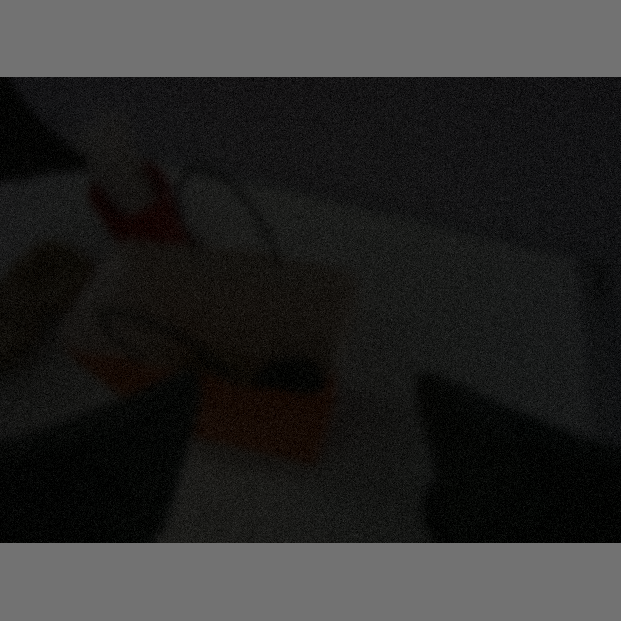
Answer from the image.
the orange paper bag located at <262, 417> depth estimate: 338 mm
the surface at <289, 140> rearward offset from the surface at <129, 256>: 303 mm
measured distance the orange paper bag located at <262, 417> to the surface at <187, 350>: 229 mm
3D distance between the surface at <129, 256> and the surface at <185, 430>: 263 mm
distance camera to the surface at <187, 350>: 526 mm
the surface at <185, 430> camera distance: 127 mm
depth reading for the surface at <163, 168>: 750 mm
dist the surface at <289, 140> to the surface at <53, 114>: 494 mm
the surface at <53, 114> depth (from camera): 749 mm
